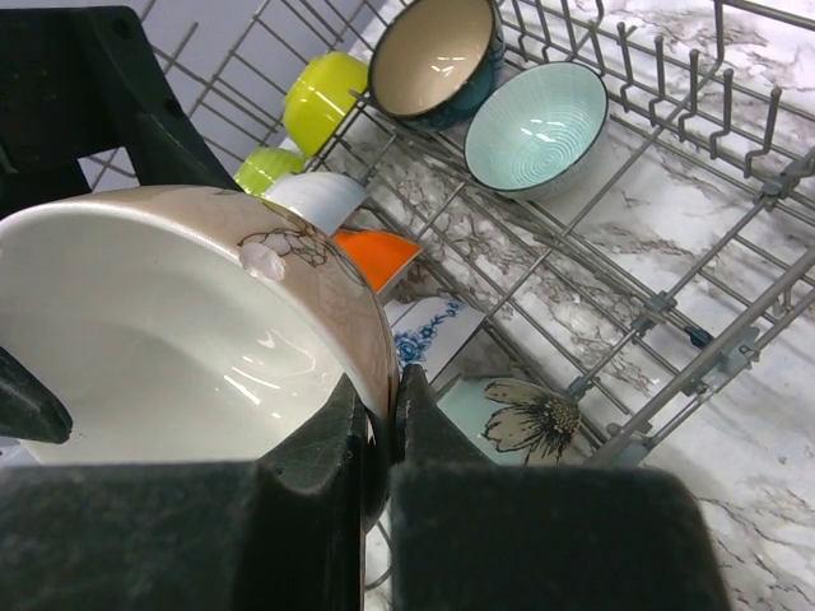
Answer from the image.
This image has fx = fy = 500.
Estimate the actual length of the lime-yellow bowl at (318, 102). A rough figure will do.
About 10 cm.
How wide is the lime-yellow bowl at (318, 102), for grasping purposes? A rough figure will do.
About 6 cm.
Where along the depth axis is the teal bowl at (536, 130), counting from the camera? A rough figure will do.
About 41 cm.
